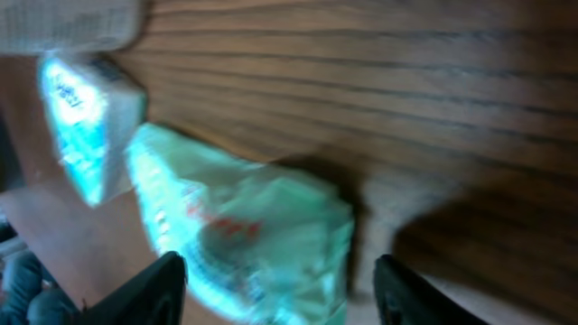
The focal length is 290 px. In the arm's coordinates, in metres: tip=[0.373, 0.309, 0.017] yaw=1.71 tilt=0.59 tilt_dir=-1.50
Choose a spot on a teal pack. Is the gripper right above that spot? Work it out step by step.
Teal pack: pixel (254, 220)
Where the gripper would land: (285, 268)
Error right in the image: about -0.013 m
Error up in the image: about 0.014 m
Image right, in the arm's axes = (cos(yaw), sin(yaw)) = (cos(1.71), sin(1.71)) = (-0.139, 0.990)
Image up, in the arm's axes = (-sin(yaw), cos(yaw)) = (-0.990, -0.139)
Move = error right * image right + error up * image up = -0.013 * (-0.139, 0.990) + 0.014 * (-0.990, -0.139) = (-0.012, -0.015) m
Target = tip + move = (0.373, 0.309) + (-0.012, -0.015) = (0.361, 0.294) m
Length of the move = sqrt((-0.012)^2 + (-0.015)^2) = 0.019 m
Lined up (within 0.02 m)? 0.019 < 0.02, so yes
